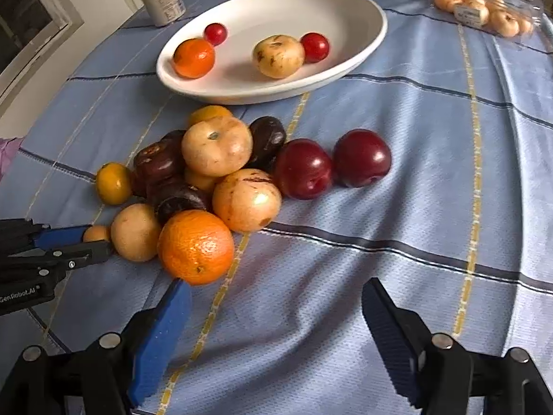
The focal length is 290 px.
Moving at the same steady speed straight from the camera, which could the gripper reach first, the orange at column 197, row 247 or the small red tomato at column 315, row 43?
The orange.

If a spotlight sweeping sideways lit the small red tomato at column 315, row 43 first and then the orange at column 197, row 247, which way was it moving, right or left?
Left.

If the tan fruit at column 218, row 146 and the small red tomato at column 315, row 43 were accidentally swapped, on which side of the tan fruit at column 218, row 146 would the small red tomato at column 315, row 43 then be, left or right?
Left.

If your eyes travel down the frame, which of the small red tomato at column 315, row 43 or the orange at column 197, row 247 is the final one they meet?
The orange.

